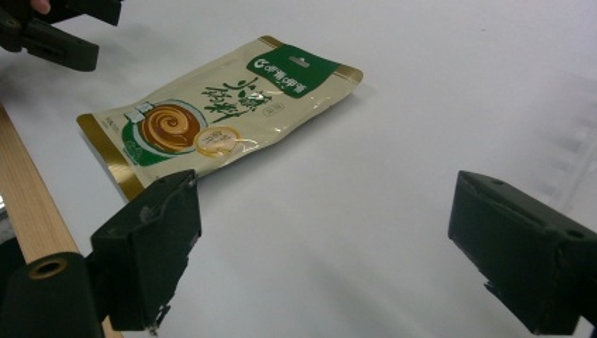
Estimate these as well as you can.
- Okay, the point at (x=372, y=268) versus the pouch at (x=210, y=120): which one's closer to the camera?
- The point at (x=372, y=268)
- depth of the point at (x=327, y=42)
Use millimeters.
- 295 millimeters
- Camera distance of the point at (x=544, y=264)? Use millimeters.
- 61 millimeters
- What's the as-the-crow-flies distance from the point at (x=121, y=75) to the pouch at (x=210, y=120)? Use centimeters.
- 13.1 centimeters
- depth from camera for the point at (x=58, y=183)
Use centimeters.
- 20.7 centimeters
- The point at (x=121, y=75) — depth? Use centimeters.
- 28.0 centimeters
